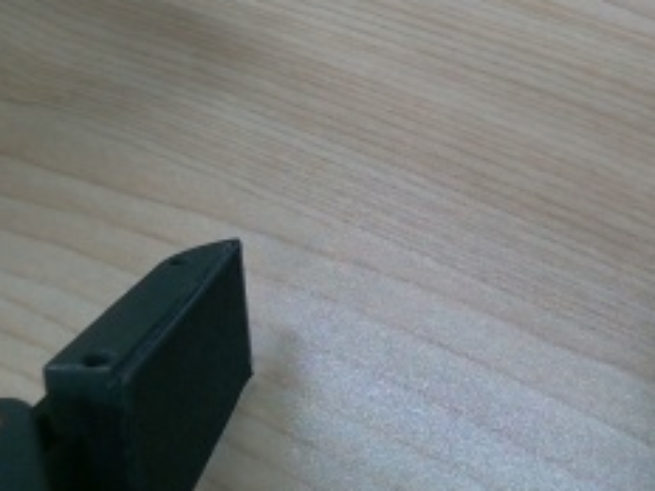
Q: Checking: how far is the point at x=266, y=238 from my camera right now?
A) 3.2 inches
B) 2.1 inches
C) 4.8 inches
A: C) 4.8 inches
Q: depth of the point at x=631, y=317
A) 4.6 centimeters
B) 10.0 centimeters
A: B) 10.0 centimeters
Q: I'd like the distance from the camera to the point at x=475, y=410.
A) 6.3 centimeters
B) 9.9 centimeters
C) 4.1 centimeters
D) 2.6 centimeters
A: B) 9.9 centimeters
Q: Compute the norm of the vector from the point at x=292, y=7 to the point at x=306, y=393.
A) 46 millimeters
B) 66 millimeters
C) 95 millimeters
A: C) 95 millimeters
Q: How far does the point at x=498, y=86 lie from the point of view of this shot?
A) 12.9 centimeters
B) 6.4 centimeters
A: A) 12.9 centimeters
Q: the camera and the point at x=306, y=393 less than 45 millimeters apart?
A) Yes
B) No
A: B) No
